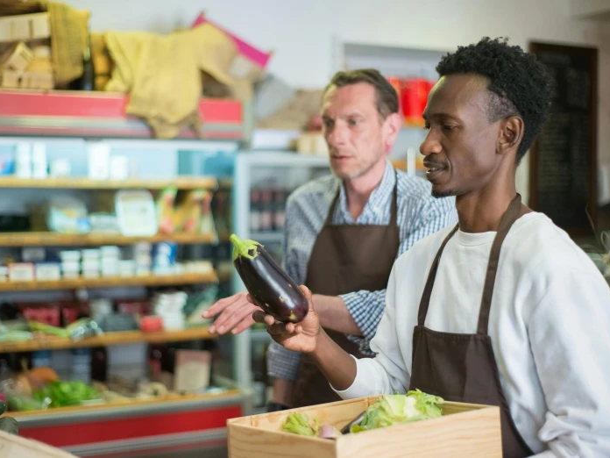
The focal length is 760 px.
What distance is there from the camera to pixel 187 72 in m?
4.39

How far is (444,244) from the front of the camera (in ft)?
5.97

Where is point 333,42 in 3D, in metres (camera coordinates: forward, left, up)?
(5.75, -0.22, 1.42)

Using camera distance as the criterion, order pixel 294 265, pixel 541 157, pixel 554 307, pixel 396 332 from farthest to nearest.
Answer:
pixel 541 157 → pixel 294 265 → pixel 396 332 → pixel 554 307

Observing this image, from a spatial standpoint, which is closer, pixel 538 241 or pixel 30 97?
pixel 538 241

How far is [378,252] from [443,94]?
3.09 feet

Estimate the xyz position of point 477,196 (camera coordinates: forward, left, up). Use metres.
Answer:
(1.72, -0.39, 0.07)

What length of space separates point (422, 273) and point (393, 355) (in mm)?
224

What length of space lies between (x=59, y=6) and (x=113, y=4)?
916 millimetres

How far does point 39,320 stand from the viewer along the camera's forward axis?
4.36 meters

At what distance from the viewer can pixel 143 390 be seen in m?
4.45

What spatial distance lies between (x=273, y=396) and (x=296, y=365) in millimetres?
149

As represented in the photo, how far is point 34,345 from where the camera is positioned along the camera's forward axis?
4166 mm

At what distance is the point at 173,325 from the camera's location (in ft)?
15.0

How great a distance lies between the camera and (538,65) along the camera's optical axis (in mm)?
1745

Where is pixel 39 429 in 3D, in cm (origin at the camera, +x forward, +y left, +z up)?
(402, 142, -107)

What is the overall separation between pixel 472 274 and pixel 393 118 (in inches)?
52.0

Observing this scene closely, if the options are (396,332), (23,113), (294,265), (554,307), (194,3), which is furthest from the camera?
(194,3)

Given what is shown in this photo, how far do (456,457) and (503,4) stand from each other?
5753mm

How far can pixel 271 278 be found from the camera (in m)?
1.62

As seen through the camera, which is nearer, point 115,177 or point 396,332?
point 396,332

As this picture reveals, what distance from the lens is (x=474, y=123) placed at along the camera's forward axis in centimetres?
167

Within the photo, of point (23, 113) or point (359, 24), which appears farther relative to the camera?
point (359, 24)
